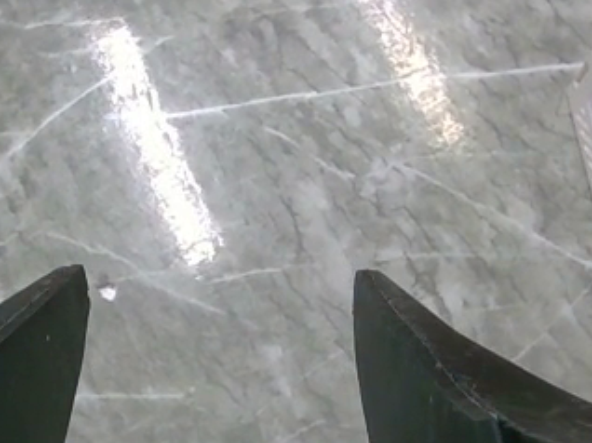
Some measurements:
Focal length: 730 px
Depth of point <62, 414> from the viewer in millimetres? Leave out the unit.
128
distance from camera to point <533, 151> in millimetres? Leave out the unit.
302
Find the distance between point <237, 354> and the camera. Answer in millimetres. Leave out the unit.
314
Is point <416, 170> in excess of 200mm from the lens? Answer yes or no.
yes
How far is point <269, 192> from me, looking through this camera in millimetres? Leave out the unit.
320
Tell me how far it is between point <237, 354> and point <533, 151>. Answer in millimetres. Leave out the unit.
148
